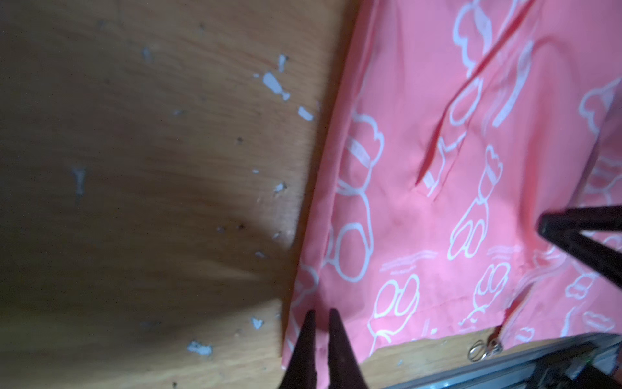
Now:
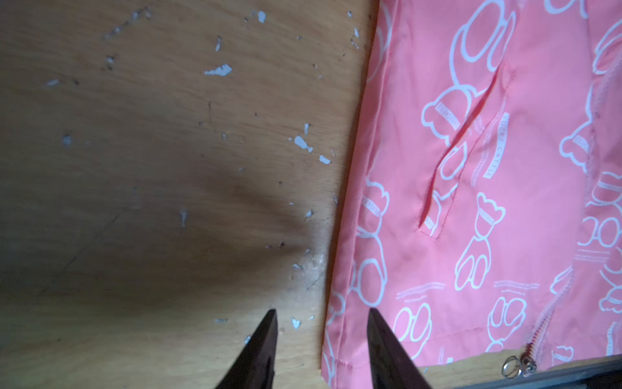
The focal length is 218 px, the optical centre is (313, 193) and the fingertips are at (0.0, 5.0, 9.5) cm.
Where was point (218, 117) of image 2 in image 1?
[134, 18]
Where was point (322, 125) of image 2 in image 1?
[305, 62]
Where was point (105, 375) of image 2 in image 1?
out of view
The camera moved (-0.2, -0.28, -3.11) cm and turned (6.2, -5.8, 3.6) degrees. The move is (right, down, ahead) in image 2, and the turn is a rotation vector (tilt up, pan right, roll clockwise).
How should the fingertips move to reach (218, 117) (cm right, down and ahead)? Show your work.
In image 1: (134, 18)
Lens distortion: small
Without the rotation = (134, 18) rotated by (-6.2, 5.8, -3.6) degrees = (171, 73)
Disparity in x = 171 - 218 = -47 px
Pixels from centre = 171 - 313 = -142 px
Depth = (focal length * move right - pixels from centre * move ahead) / disparity = (218 * (-0.2) - (-142) * (-3.11)) / (-47) = (-43.6 - 441.62) / (-47) = -485.22 / (-47) = 10.3 cm
Right of the camera ~ -4.5 cm
Down from the camera ~ -3.4 cm
From the fingertips = (right, down, depth) - fingertips = (-4.5, -3.4, 10.3) - (0.0, 5.0, 9.5) = (-4.5, -8.4, 0.8) cm
Between the fingers? no
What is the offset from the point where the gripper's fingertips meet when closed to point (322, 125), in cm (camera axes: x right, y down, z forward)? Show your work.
In image 1: (305, 62)
Lens distortion: small
Without the rotation = (305, 62) rotated by (-6.2, 5.8, -3.6) degrees = (320, 92)
Disparity in y = 92 - 125 = -33 px
Pixels from centre = 92 - 193 = -101 px
Depth = (focal length * move down - pixels from centre * move ahead) / disparity = (218 * (-0.28) - (-101) * (-3.11)) / (-33) = (-61.04 - 314.11) / (-33) = -375.15 / (-33) = 11.4 cm
Right of the camera ~ 0.5 cm
Down from the camera ~ -3.3 cm
From the fingertips = (right, down, depth) - fingertips = (0.5, -3.3, 11.4) - (0.0, 5.0, 9.5) = (0.5, -8.3, 1.9) cm
Between the fingers? no
